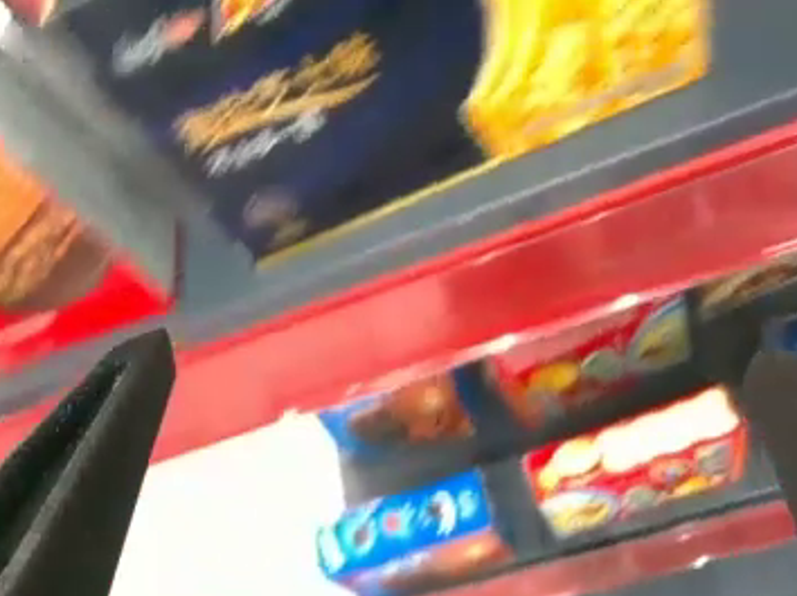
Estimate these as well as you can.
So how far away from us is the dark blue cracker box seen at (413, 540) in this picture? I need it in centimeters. ~52 cm
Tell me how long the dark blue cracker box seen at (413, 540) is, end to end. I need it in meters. ~0.13 m
